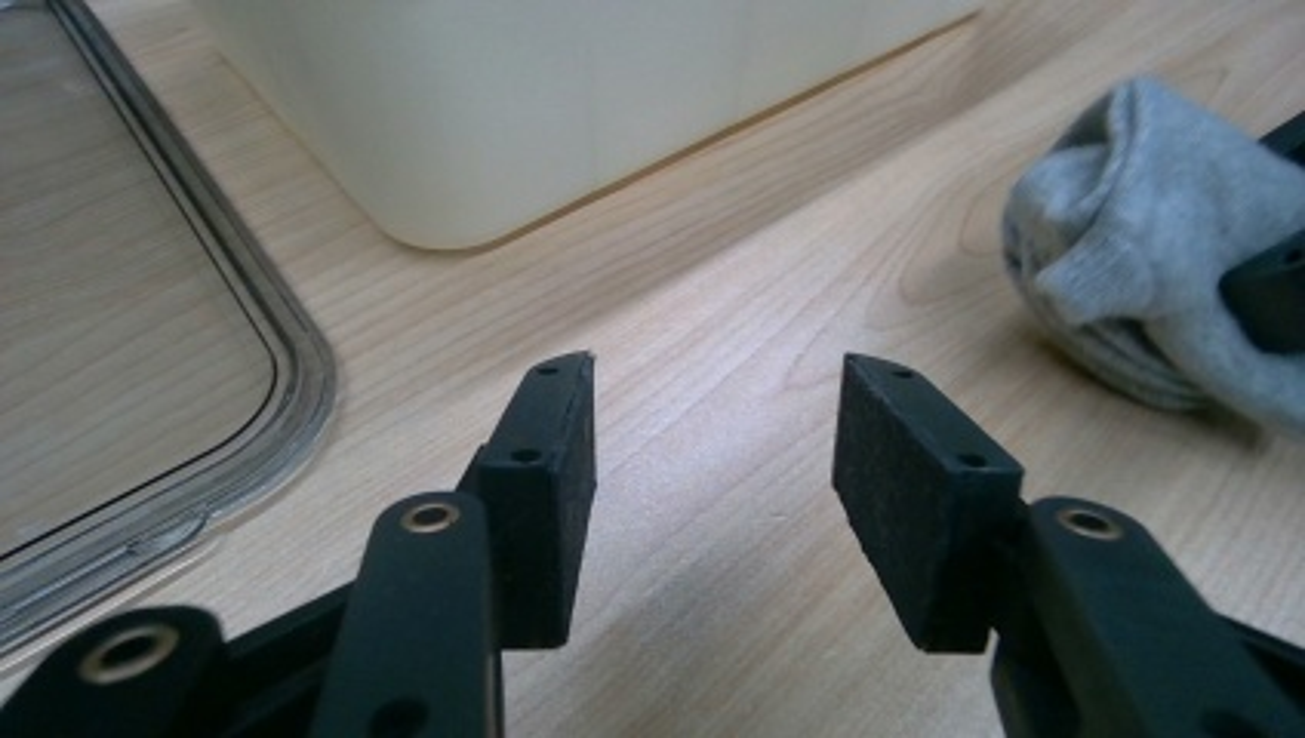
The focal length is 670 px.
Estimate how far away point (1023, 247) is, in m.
0.144
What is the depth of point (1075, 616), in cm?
5.6
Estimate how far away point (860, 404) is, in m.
0.093
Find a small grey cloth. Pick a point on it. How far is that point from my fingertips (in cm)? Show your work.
Where the fingertips would meet: pixel (709, 413), depth ≈ 11.4 cm
Small grey cloth: pixel (1158, 198), depth ≈ 12.0 cm
Forward = object depth - fingertip depth = 12.0 - 11.4 = 0.6 cm
Right of the fingertips ≈ 8.2 cm
Down from the fingertips ≈ -3.9 cm
Straight-line distance = √(forward² + right² + down²) = √(0.6² + 8.2² + (-3.9)²) = 9.1 cm
